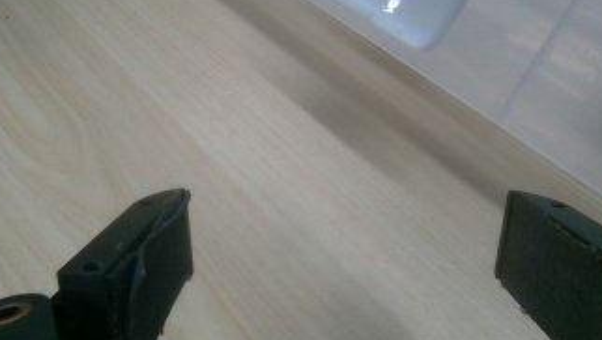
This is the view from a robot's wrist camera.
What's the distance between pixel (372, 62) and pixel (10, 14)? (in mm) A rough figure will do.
205
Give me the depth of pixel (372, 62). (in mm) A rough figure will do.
209
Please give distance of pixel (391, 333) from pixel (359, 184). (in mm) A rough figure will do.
61
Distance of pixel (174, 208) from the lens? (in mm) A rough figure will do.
88
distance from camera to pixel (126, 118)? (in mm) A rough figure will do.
195
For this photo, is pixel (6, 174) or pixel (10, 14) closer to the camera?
pixel (6, 174)
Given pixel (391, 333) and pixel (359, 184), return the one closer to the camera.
pixel (391, 333)
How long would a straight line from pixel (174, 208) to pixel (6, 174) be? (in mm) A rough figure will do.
139
